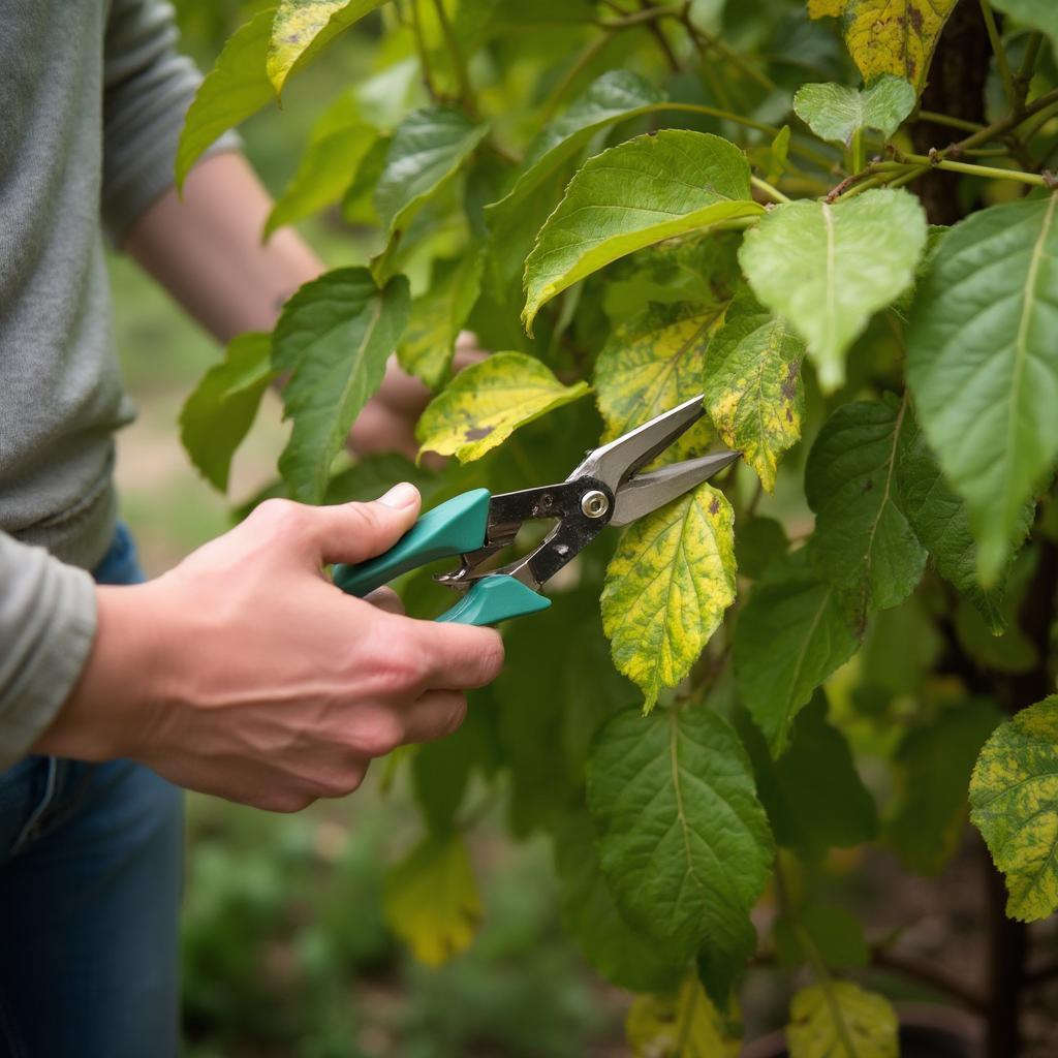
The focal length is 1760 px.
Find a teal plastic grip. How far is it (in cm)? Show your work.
Pixel: (425, 543)
Opposite edges: (342, 588), (488, 508)
Apparent size = √((488 − 342)² + (588 − 508)²) = 166 px
Actual size ≈ 5.9 cm
Distance from the camera = focal length × actual size ÷ apparent size = 1760 × 5.9 ÷ 166 = 62.6 cm
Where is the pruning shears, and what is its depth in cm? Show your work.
Pixel: (559, 502)
Opposite edges: (355, 595), (737, 452)
Apparent size = √((737 − 355)² + (595 − 452)²) = 408 px
Actual size ≈ 14.6 cm
Distance from the camera = focal length × actual size ÷ apparent size = 1760 × 14.6 ÷ 408 = 63.0 cm
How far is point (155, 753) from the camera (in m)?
0.580
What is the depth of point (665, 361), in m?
0.635
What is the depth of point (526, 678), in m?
0.792
